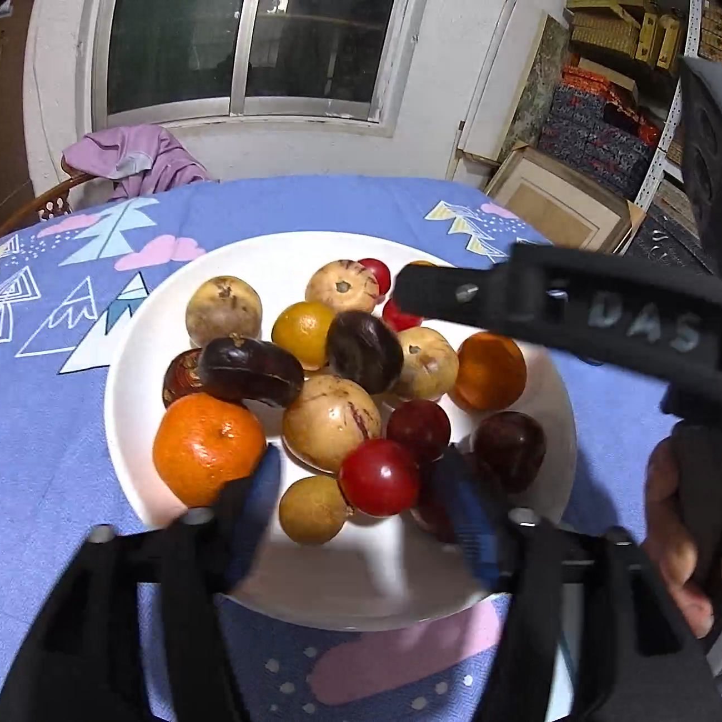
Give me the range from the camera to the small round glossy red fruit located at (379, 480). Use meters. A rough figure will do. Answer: 0.12 meters, roughly.
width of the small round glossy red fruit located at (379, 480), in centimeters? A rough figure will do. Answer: It measures about 3 centimeters.
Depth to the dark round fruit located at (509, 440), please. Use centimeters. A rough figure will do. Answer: Around 14 centimeters.
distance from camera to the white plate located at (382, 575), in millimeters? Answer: Maybe 122 millimeters.
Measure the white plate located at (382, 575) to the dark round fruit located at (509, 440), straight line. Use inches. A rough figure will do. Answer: Roughly 3 inches.
